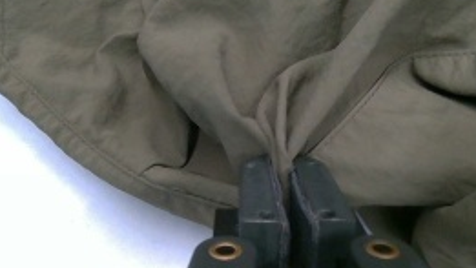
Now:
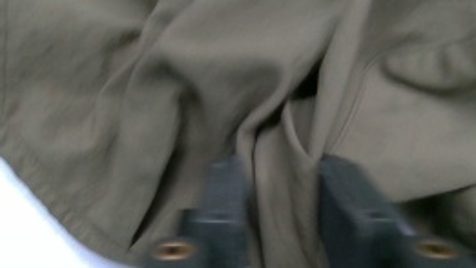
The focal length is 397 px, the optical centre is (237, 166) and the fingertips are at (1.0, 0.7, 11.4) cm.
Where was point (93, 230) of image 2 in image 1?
[102, 155]
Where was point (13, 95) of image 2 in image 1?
[12, 43]
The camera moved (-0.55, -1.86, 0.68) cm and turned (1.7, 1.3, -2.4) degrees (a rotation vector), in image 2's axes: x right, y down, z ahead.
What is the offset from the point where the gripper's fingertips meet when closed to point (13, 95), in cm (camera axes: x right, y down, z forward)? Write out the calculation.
Match in image 1: (12, 43)
Lens distortion: small
With the camera's turn undone = (12, 43) rotated by (-1.7, -1.3, 2.4) degrees = (7, 45)
Parallax in y = 45 - 95 = -50 px
Pixels from centre = 45 - 166 = -121 px
Depth = (focal length * move down - pixels from centre * move ahead) / parallax = (397 * (-1.86) - (-121) * 0.68) / (-50) = (-738.42 - (-82.28)) / (-50) = -656.14 / (-50) = 13.1 cm
Right of the camera = (x - centre x) * depth / focal length = (13 - 237) * 13.1 / 397 = -7.4 cm
Down from the camera = (y - centre y) * depth / focal length = (95 - 166) * 13.1 / 397 = -2.3 cm
From the fingertips = (right, down, depth) - fingertips = (-7.4, -2.3, 13.1) - (1.0, 0.7, 11.4) = (-8.4, -3.0, 1.7) cm
If I closed now, would that point be between the fingertips? no
